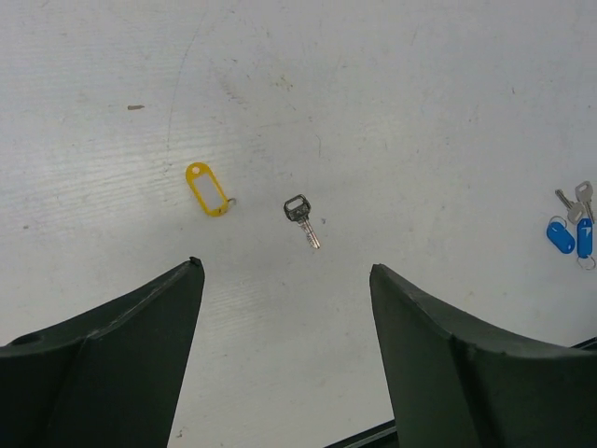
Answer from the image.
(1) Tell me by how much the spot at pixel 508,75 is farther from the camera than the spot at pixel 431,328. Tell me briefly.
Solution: The spot at pixel 508,75 sits 12.0 inches further back.
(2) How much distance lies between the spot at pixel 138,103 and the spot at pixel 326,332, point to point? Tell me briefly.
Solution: Roughly 10.2 inches in a straight line.
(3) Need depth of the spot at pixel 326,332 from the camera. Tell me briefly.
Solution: About 13.8 inches from the camera.
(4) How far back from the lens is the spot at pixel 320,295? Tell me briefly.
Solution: It's 13.6 inches away.
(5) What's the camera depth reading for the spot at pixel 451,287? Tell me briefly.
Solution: It's roughly 15.2 inches from the lens.
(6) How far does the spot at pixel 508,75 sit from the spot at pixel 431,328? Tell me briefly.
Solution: About 16.1 inches, straight-line.
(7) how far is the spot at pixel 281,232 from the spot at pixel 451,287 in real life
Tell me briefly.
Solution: It comes to 7.7 inches.
